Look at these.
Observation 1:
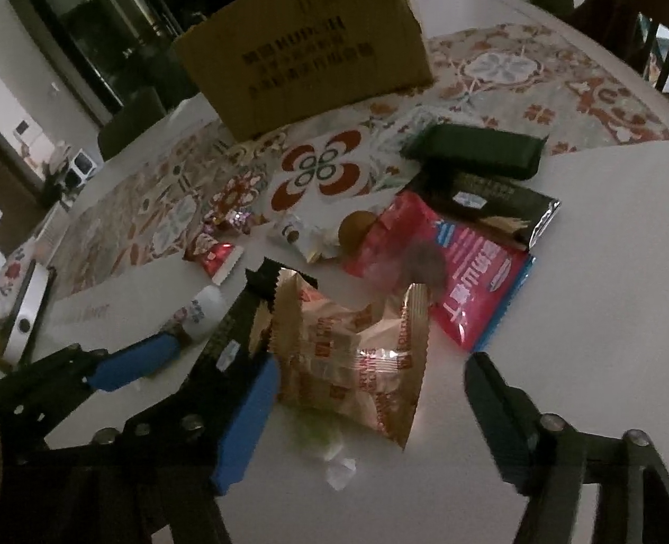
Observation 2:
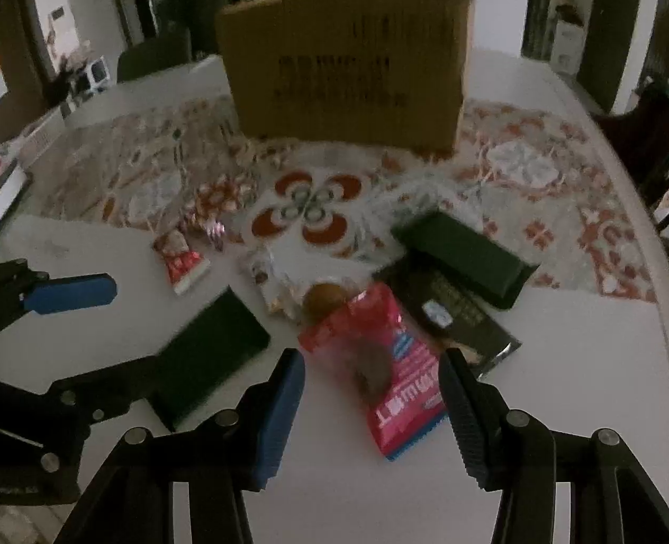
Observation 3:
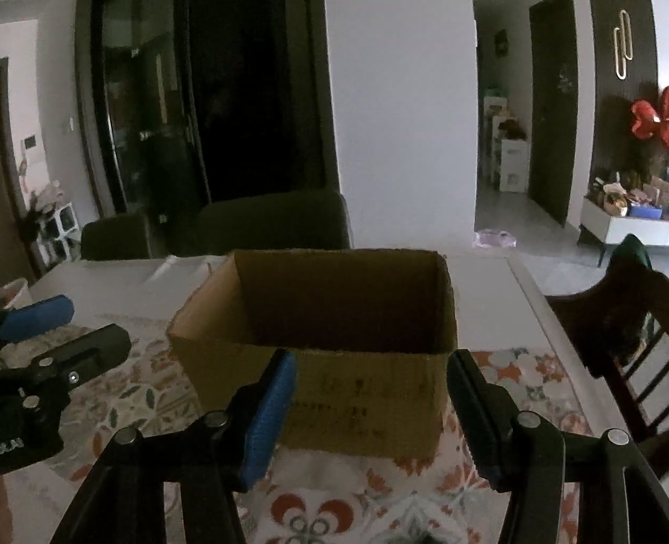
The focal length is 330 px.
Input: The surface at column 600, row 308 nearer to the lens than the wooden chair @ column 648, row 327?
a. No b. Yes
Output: a.
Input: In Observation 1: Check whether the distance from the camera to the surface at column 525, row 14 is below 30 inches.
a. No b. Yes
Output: b.
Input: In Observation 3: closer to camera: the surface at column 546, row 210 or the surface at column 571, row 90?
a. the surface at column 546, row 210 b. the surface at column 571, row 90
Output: b.
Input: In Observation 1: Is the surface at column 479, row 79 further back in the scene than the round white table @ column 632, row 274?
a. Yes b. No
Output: a.
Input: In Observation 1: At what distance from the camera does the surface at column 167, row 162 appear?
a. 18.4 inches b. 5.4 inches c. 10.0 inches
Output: a.
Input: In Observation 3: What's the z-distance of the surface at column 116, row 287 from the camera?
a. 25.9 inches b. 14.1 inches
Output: a.
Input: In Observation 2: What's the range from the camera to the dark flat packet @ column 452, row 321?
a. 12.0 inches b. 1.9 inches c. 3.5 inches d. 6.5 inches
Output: d.
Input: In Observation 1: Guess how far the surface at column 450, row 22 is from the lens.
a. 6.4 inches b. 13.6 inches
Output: b.
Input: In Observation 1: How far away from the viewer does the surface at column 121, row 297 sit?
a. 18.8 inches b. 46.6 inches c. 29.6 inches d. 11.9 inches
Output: d.
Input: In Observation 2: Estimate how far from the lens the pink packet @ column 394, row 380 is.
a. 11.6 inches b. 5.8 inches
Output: b.
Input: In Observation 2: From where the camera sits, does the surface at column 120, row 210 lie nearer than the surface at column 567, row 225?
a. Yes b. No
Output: b.
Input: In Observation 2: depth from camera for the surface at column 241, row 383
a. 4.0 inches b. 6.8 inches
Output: b.
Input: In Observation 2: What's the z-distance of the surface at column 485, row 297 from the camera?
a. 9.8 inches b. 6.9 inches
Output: b.
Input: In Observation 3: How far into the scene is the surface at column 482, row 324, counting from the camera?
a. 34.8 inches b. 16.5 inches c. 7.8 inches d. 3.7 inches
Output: b.
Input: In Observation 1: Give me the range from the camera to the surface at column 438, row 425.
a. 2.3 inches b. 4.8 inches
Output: b.
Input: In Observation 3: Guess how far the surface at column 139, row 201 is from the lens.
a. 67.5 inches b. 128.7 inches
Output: a.
